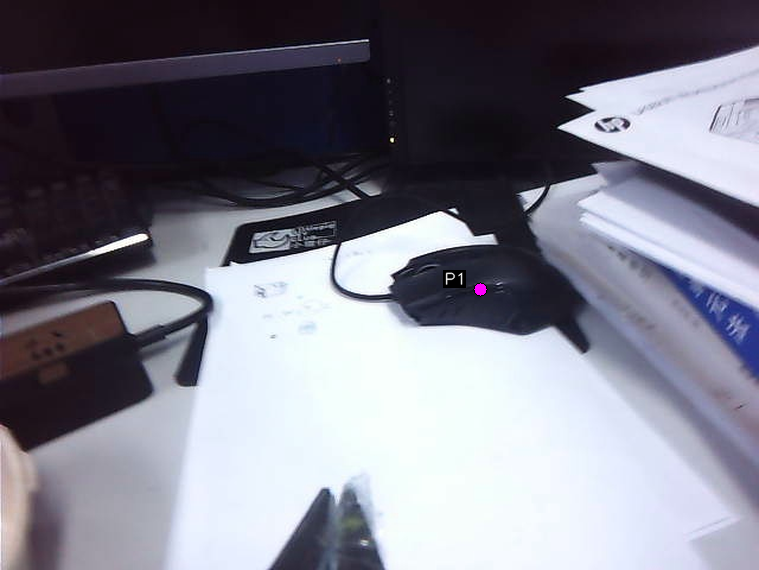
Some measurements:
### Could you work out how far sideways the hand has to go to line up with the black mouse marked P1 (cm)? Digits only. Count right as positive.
+6.4

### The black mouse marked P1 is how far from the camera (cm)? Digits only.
34.3

